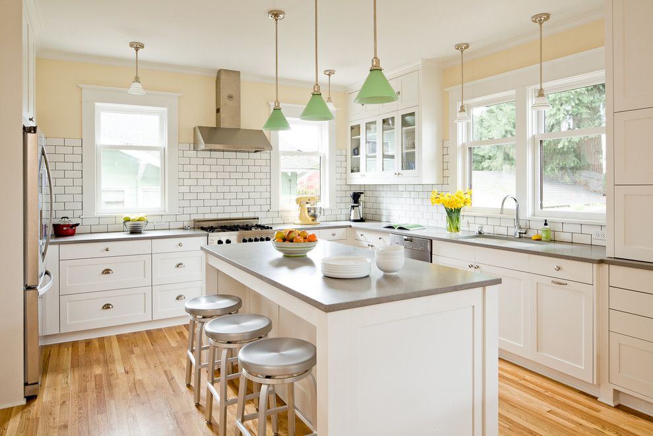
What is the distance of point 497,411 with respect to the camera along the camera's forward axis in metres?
2.27

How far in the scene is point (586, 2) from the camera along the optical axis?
340cm

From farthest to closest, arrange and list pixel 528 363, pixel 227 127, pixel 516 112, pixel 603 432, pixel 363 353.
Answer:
1. pixel 227 127
2. pixel 516 112
3. pixel 528 363
4. pixel 603 432
5. pixel 363 353

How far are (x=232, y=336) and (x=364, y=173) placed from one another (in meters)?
3.85

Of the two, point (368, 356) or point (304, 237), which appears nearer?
point (368, 356)

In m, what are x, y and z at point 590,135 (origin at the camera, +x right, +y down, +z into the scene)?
(2.16, -0.67, 3.73)

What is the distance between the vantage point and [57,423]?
2.79 m

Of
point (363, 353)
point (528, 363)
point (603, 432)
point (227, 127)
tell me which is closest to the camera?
point (363, 353)

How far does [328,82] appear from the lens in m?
5.77

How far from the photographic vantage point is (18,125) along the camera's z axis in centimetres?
300

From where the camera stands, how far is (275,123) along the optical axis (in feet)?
11.4

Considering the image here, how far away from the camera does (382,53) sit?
4699 mm

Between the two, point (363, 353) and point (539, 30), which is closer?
point (363, 353)

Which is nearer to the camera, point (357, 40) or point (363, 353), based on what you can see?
point (363, 353)

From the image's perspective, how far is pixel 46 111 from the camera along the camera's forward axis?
467 centimetres

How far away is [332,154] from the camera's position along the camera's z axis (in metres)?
6.29

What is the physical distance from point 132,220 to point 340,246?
245 centimetres

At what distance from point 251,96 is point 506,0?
3242mm

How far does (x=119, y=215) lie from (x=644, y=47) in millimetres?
4886

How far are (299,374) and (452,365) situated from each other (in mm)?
734

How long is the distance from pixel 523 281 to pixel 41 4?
167 inches

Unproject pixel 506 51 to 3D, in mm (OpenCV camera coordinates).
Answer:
(1723, -1597, 4375)

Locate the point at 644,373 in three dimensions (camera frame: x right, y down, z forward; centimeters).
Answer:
(193, 94, 278)
